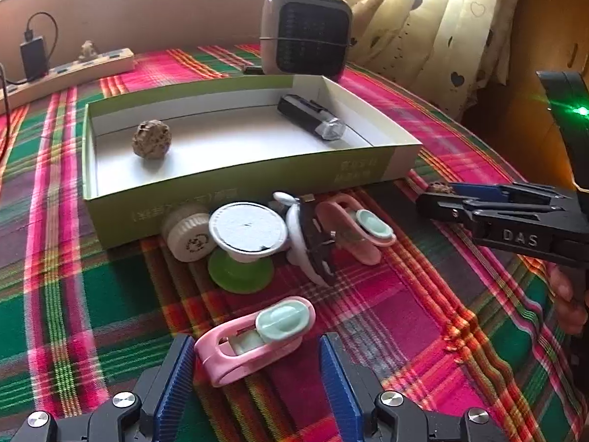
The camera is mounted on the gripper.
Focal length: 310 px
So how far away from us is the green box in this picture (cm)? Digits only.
22.7
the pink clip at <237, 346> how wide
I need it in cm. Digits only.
2.1
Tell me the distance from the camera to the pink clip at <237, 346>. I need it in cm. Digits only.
11.3
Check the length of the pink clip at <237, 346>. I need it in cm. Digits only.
4.8
